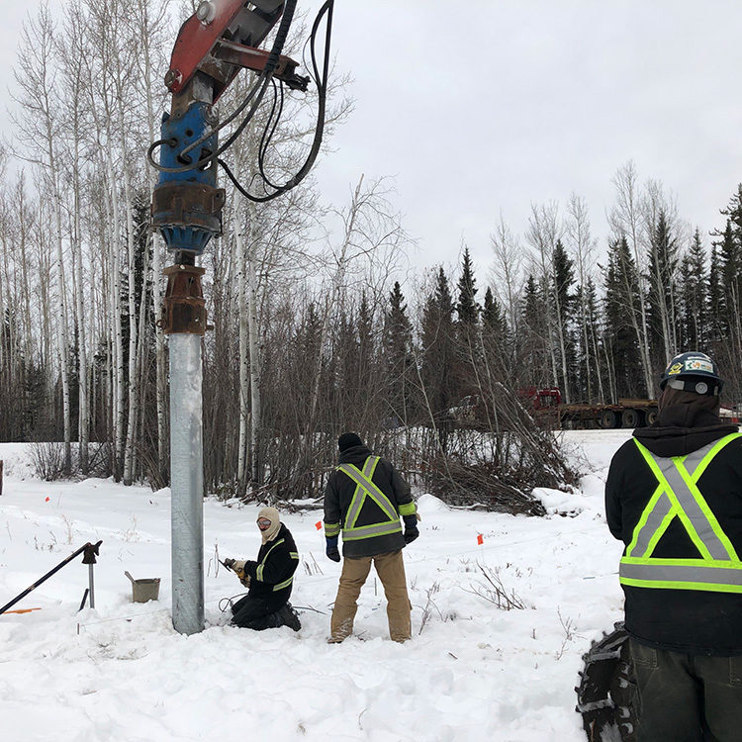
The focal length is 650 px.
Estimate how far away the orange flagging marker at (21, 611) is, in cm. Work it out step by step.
Edges: (5, 613), (40, 609)
Real size across the view ~ 29.4 cm
Size in the image = sqrt((40 - 5)**2 + (613 - 609)**2) = 35 px
Depth = focal length * real size / size in the image = 650 * 29.4 / 35 = 546.0 cm
